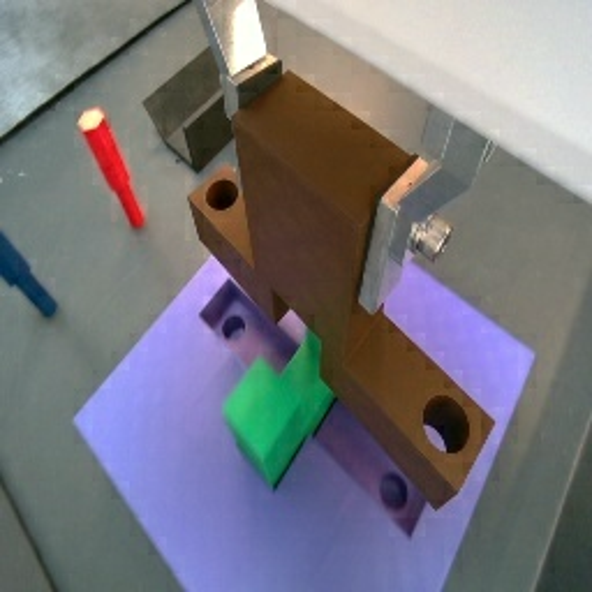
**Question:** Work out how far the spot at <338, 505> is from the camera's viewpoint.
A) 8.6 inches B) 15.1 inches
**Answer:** A

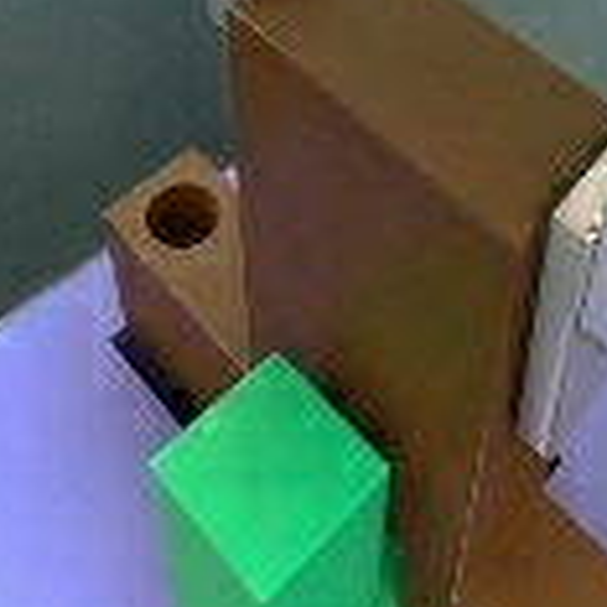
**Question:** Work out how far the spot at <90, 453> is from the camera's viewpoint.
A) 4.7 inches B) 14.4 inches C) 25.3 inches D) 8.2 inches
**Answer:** D

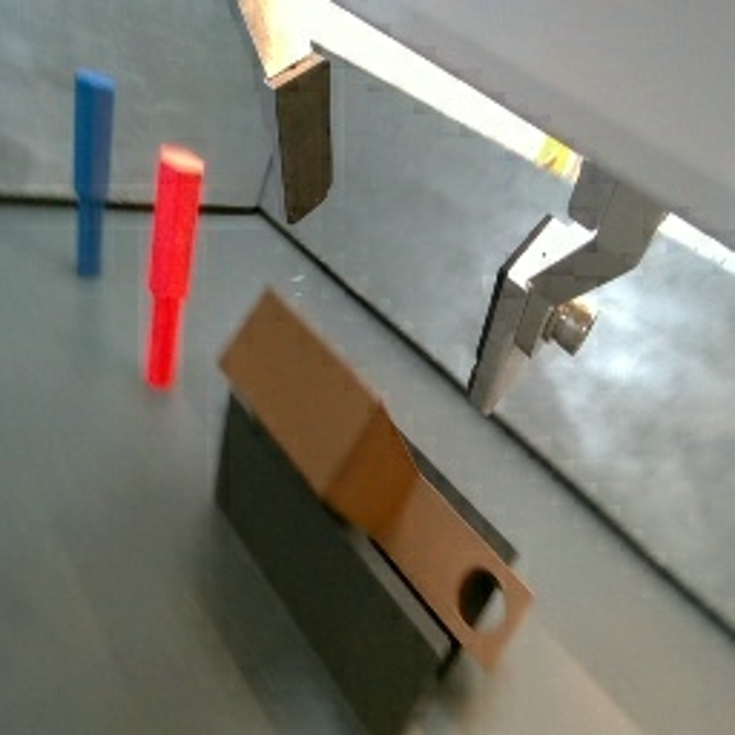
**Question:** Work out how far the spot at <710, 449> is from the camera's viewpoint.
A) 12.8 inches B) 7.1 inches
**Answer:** A

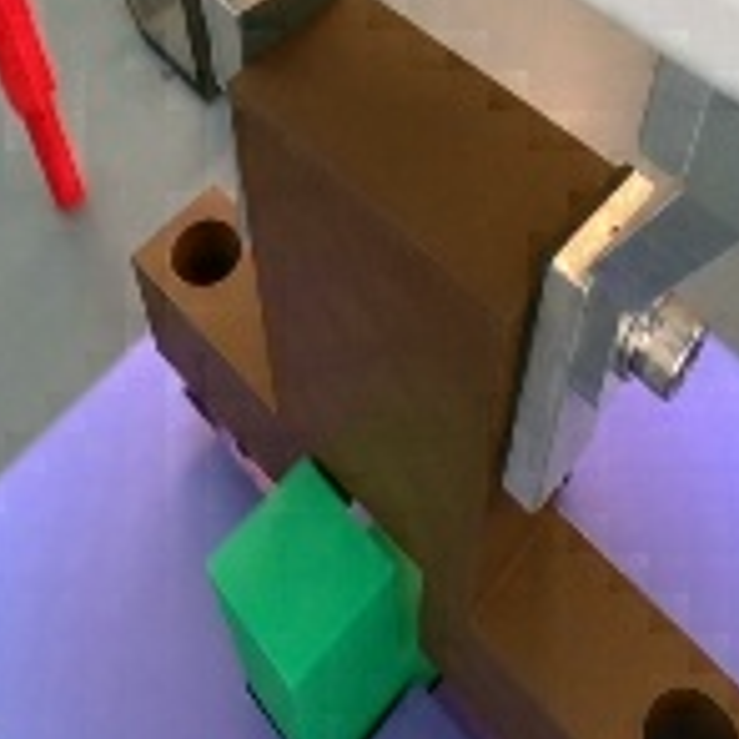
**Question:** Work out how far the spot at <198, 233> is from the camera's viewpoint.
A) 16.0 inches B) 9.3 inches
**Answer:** B

